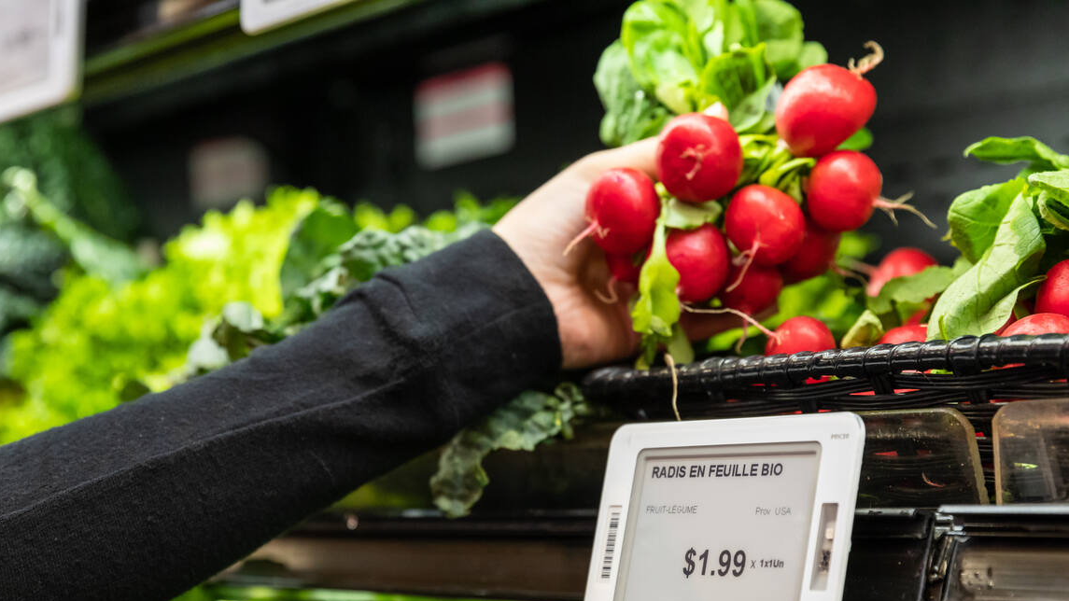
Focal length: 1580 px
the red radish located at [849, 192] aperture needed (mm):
35
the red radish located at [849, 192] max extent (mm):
58
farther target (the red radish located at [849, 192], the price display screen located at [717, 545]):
red radish
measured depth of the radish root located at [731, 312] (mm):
703
